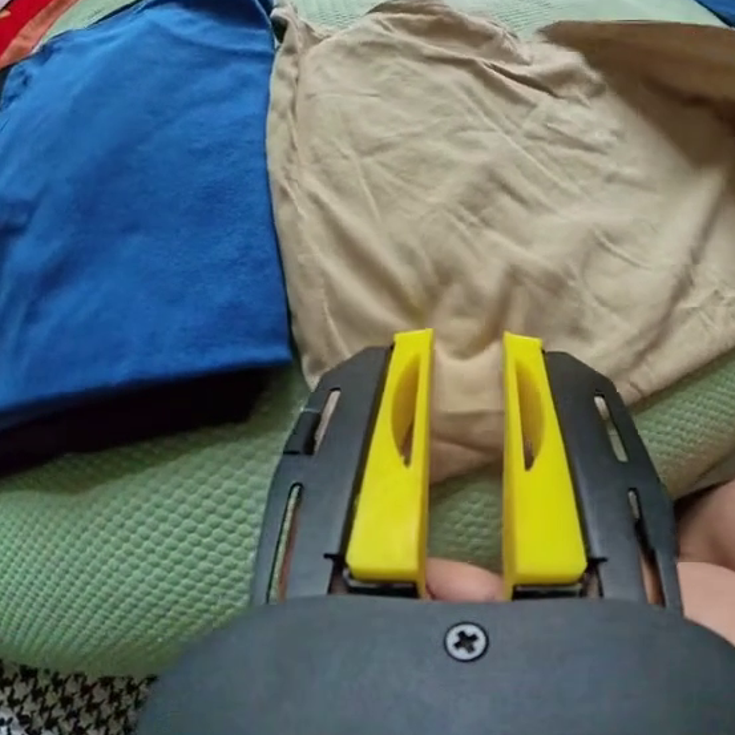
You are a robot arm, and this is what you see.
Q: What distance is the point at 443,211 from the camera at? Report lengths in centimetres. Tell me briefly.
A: Estimated at 15.8 centimeters.
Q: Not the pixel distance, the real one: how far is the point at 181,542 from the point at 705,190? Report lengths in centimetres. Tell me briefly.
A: Best guess: 36.4 centimeters.
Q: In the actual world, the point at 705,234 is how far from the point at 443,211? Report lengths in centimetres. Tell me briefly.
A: About 17.7 centimeters.
